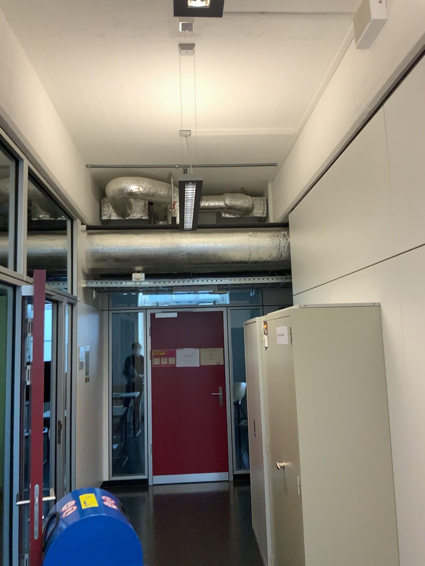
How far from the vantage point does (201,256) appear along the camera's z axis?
4891 mm

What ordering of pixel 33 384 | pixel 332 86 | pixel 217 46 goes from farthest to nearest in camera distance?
pixel 332 86 > pixel 217 46 > pixel 33 384

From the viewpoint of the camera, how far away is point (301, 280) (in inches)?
180

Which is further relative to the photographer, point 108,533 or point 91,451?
point 91,451

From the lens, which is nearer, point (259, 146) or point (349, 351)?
point (349, 351)

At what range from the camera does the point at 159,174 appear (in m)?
4.96

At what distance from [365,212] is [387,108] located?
0.61 meters

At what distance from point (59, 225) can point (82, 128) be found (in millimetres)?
1212

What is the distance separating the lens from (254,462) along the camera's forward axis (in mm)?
4109

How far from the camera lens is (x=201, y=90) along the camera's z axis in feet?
11.3

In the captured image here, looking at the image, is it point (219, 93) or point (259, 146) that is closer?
point (219, 93)

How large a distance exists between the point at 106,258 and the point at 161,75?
2.18 meters

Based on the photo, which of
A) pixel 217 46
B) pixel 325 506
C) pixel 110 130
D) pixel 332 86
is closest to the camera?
pixel 325 506

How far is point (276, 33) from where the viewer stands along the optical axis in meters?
2.85

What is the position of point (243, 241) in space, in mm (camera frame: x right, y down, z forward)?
(329, -370, 4863)

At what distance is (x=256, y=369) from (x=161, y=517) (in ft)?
6.06

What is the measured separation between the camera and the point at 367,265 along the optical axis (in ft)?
9.17

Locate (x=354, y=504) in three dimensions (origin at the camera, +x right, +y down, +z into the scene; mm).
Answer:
(752, 1200, 2490)

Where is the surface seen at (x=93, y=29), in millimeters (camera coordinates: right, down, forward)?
(-696, -1458, 2771)

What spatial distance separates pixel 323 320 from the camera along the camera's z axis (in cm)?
261

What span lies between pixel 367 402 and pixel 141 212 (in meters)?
3.07

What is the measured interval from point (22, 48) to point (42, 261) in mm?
2233

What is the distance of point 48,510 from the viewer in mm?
2105
